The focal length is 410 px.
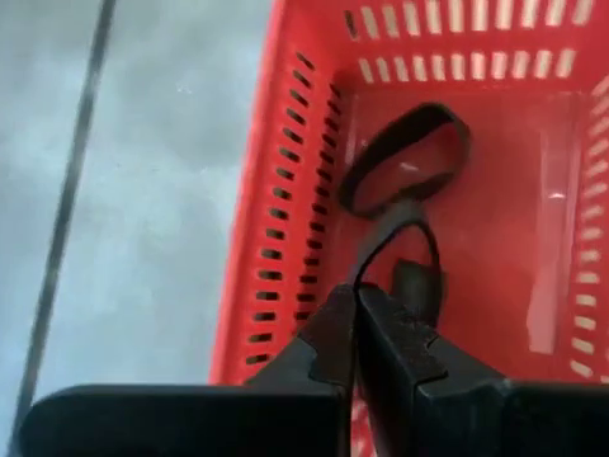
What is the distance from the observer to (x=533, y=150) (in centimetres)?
14.1

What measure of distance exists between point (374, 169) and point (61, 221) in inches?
63.13

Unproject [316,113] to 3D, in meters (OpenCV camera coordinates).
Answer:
(0.005, -0.042, 0.150)

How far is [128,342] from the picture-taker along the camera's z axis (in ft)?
4.231

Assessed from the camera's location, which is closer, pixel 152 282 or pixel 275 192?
pixel 275 192

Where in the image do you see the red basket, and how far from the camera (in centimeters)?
(468, 191), 14.7 centimeters

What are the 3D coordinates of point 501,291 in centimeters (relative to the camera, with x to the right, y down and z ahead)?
(6.8, 2.2, 13.9)

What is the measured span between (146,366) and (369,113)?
1.283 meters

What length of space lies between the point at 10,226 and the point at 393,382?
190.4 centimetres

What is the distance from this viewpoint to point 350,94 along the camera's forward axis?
16.3 centimetres

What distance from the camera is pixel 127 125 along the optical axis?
1431mm

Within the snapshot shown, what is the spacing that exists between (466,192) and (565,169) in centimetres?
3.3

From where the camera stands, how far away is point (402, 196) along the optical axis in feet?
0.499

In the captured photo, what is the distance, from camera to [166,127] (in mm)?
1357

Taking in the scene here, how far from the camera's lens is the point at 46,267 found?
4.879 feet

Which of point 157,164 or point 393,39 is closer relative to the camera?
point 393,39

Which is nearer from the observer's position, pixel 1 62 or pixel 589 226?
pixel 589 226

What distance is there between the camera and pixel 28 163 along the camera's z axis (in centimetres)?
161.4

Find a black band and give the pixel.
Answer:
(400,191)
